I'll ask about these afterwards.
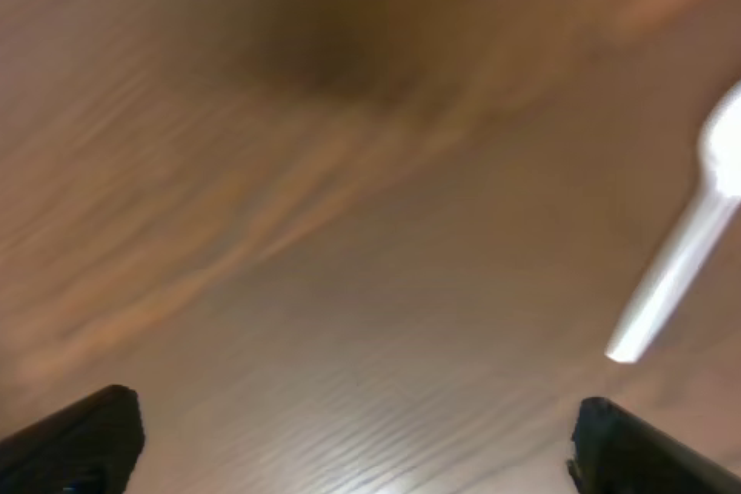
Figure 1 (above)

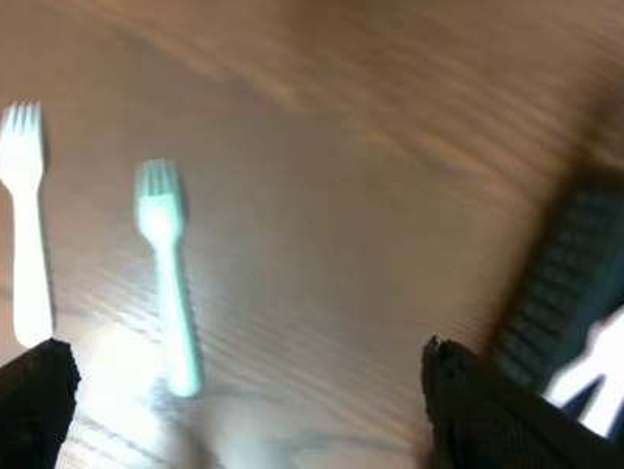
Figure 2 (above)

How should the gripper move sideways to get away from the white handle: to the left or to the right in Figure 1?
Left.
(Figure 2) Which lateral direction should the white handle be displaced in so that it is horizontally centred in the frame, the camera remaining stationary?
Right.
